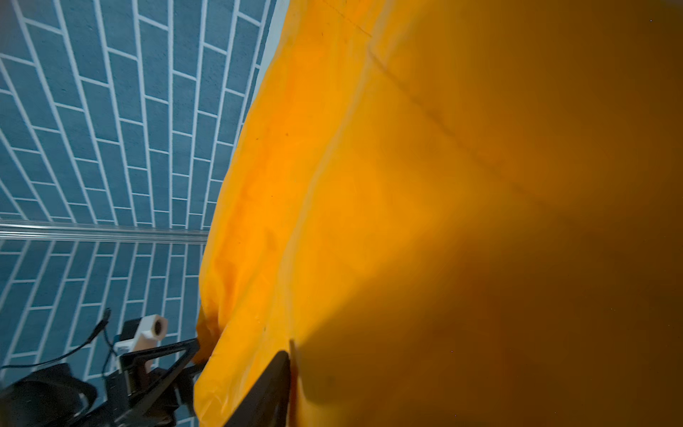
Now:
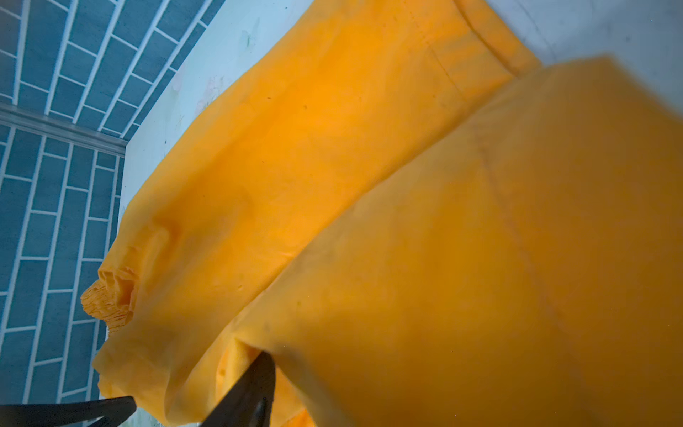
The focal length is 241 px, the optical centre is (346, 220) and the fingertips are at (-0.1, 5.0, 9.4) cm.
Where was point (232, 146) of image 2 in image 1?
[244, 190]
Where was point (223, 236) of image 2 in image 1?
[258, 272]
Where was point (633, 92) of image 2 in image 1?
out of view
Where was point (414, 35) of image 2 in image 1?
[344, 25]
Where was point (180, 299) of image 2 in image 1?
[233, 337]
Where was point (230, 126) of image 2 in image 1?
[239, 176]
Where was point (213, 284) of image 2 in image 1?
[255, 317]
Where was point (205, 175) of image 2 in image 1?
[234, 222]
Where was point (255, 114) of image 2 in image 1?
[252, 159]
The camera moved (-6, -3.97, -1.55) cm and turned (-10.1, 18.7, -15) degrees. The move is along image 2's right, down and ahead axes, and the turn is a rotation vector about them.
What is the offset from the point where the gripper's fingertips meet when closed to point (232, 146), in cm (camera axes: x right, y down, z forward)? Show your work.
In image 1: (244, 190)
Lens distortion: small
Without the rotation = (244, 190) rotated by (10.1, -18.7, 15) degrees = (145, 87)
Disparity in x = 145 − 232 = -87 px
Pixels from centre = 145 − 346 = -201 px
Depth = (focal length × move right − pixels from centre × move ahead) / disparity = (241 × (-6) − (-201) × (-1.55)) / (-87) = (-1446 − 311.55) / (-87) = -1757.55 / (-87) = 20.2 cm
Right of the camera ≈ -9.6 cm
Down from the camera ≈ -5.9 cm
Offset = (right, down, depth) − fingertips = (-9.6, -5.9, 20.2) − (-0.1, 5.0, 9.4) = (-9.5, -10.9, 10.8) cm
If I closed now, would that point be between the fingertips? no
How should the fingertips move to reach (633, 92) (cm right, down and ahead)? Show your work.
In image 1: out of view, so can't triangulate
Depth by eye ≈ 8.9 cm
Right of the camera ≈ 10.6 cm
Down from the camera ≈ -4.5 cm
Offset = (right, down, depth) − fingertips = (10.6, -4.5, 8.9) − (-0.1, 5.0, 9.4) = (10.7, -9.5, -0.5) cm
If I closed now, would that point be between the fingertips? no
